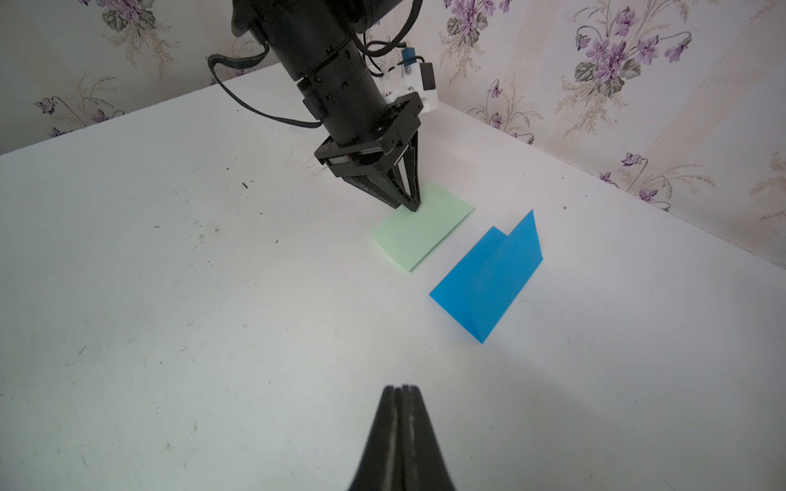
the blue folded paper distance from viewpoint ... 24.1 cm
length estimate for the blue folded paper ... 12.0 cm
